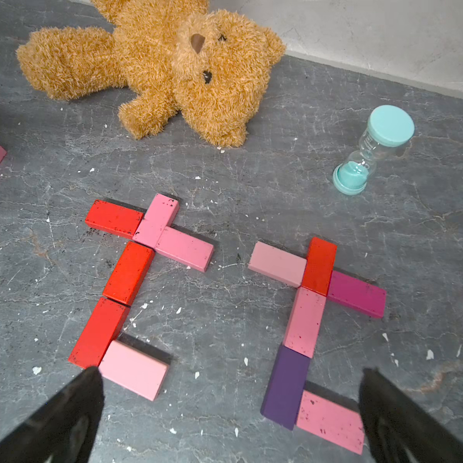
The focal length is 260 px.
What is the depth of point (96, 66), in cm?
33.4
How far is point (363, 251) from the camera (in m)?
0.313
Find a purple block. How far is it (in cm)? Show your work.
Pixel: (280, 407)
Endpoints: (269, 382), (302, 392)
Span in the image = sqrt((302 - 269)^2 + (392 - 382)^2) = 34 px
Real span ≈ 3.2 cm
Depth = focal length * real span / span in the image = 260 * 3.2 / 34 = 24.5 cm
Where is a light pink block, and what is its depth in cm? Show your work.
Pixel: (129, 367)
Endpoints: (104, 355), (161, 383)
Span in the image = sqrt((161 - 104)^2 + (383 - 355)^2) = 64 px
Real span ≈ 6.0 cm
Depth = focal length * real span / span in the image = 260 * 6.0 / 64 = 24.4 cm
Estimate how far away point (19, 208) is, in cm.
31.3
